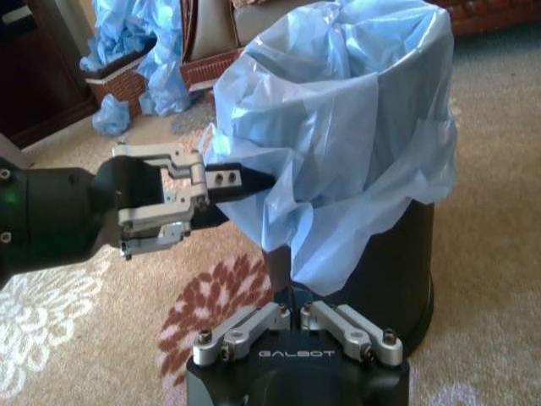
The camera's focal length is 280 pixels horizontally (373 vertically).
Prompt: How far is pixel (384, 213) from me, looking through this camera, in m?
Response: It's 0.207m away.

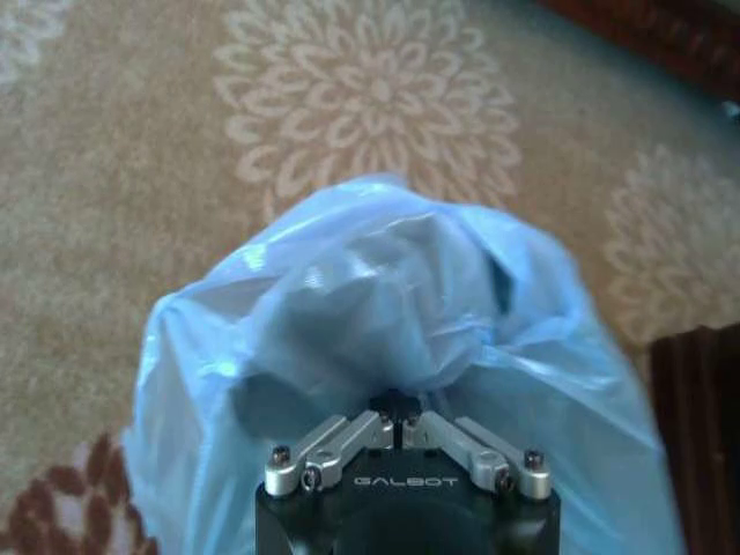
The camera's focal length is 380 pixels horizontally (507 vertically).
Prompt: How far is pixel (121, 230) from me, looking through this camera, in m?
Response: It's 0.402m away.

